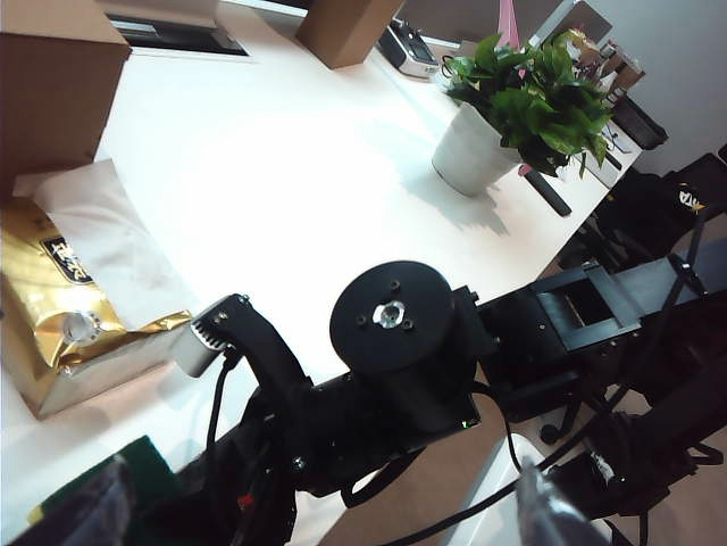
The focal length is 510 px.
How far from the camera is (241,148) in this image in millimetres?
639

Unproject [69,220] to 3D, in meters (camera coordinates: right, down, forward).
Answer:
(-0.204, -0.037, 0.349)

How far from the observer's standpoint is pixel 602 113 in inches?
31.49

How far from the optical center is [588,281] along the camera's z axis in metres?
0.290

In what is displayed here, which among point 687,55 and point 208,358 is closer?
point 208,358

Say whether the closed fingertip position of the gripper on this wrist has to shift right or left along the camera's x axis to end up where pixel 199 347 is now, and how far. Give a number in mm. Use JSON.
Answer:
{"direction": "left", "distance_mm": 89}

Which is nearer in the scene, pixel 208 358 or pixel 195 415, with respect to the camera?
pixel 208 358

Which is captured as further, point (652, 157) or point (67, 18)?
point (652, 157)

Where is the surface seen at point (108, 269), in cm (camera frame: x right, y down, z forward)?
(-17.7, -0.4, 34.6)

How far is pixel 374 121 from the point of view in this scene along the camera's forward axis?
37.24 inches

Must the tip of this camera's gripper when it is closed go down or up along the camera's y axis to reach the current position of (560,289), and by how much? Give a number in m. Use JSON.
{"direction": "up", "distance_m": 0.029}

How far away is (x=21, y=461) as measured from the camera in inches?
11.91

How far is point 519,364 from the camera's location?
0.276 meters

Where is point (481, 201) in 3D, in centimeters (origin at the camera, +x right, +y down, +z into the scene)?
(21.0, -14.1, 100.3)

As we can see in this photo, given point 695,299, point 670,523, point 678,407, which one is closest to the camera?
point 695,299

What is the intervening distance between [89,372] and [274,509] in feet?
0.488

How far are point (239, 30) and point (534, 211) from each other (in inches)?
27.83

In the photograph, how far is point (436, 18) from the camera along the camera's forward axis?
1.495 m

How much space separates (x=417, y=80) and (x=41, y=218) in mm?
1084

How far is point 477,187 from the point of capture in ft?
3.136

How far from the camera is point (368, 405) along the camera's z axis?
28.3 cm

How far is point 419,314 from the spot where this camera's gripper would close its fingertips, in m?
0.145

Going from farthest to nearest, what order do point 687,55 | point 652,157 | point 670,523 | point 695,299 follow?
point 652,157, point 687,55, point 670,523, point 695,299

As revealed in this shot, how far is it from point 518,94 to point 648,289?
1.939ft

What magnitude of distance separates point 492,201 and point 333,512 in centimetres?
76.8

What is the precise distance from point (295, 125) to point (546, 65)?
16.60 inches

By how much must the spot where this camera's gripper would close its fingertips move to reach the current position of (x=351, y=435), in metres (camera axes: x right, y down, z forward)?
(-0.003, 0.050, 0.188)
